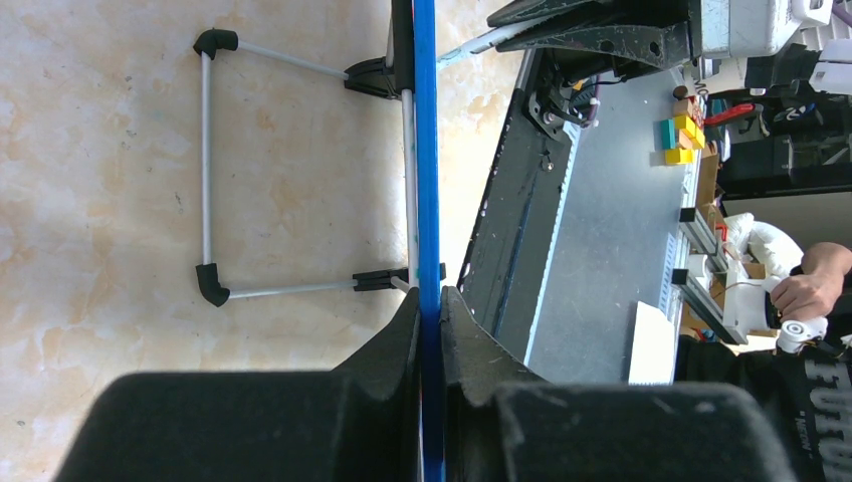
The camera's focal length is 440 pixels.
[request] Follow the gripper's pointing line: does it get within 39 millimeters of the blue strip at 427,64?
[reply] No
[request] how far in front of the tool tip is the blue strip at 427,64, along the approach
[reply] Something like 0.028 meters.
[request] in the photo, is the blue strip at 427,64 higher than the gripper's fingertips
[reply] Yes.
